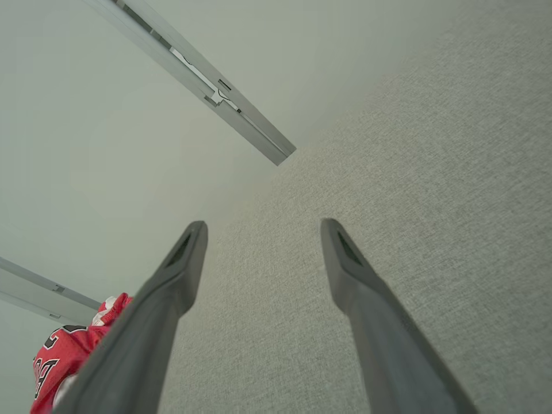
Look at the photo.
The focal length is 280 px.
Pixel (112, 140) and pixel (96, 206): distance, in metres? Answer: 0.246 m
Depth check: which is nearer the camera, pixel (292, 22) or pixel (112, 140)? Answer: pixel (292, 22)
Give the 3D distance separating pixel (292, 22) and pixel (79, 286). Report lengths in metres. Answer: 1.168 m
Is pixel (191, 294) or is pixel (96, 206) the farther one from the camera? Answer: pixel (96, 206)
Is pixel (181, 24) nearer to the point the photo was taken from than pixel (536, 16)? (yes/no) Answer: no
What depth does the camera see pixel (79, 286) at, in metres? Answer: 1.055 m
